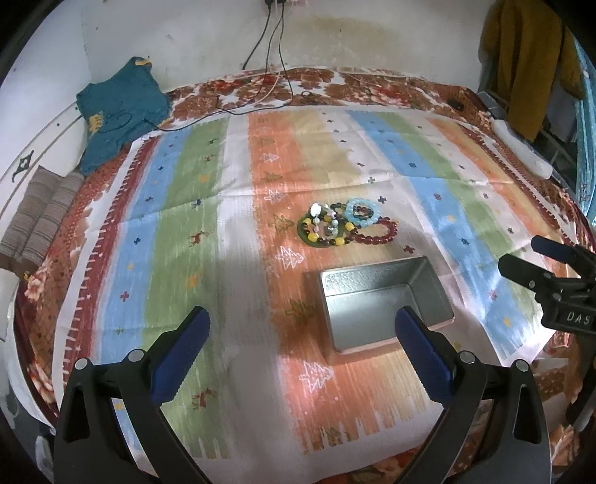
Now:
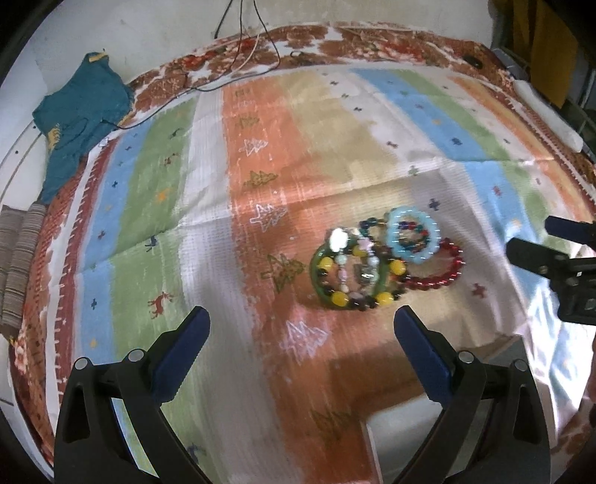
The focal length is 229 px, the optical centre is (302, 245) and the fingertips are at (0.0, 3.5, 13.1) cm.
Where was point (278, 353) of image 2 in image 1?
[273, 260]
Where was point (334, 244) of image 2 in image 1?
[313, 211]
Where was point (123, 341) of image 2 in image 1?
[160, 262]
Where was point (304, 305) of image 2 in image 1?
[292, 241]
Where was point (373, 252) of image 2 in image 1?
[335, 217]
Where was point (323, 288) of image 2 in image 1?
[303, 231]
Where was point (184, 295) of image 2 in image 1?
[217, 232]
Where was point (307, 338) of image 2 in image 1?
[291, 257]
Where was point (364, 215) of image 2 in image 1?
[334, 201]
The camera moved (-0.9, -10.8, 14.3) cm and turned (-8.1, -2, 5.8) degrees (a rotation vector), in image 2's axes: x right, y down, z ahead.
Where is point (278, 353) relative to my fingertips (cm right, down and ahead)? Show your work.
Same point in image 1: (273, 260)
Lens distortion: too large to triangulate
Depth by eye ≈ 17.8 cm
Right of the camera ≈ -2.1 cm
Down from the camera ≈ 9.2 cm
Offset = (right, down, depth) − fingertips = (-2.1, 9.2, 17.8) − (0.0, 3.5, 13.1) = (-2.1, 5.7, 4.7) cm
Would closing now pinch that exact spot? no
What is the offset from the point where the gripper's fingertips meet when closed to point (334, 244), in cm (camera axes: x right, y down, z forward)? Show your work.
Same point in image 1: (313, 211)
Lens distortion: small
Without the rotation = (313, 211) rotated by (8.1, 2, -5.8) degrees = (316, 176)
Parallax in y = 176 − 244 = -68 px
Pixels from centre = 176 − 245 = -69 px
Depth = (focal length × move down − pixels from centre × move ahead) / parallax = (229 × (-10.8) − (-69) × 14.3) / (-68) = (-2473.2 − (-986.7)) / (-68) = -1486.5 / (-68) = 21.9 cm
Right of the camera = (x − centre x) × depth / focal length = (334 − 302) × 21.9 / 229 = 3.1 cm
Down from the camera = (y − centre y) × depth / focal length = (244 − 245) × 21.9 / 229 = -0.1 cm
Offset = (right, down, depth) − fingertips = (3.1, -0.1, 21.9) − (0.0, 3.5, 13.1) = (3.1, -3.6, 8.8) cm
Would closing now pinch that exact spot? no
